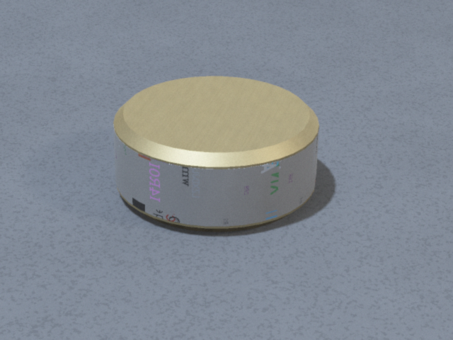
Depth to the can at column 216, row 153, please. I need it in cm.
37.7
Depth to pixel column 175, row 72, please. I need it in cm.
54.2
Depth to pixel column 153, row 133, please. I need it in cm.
39.1
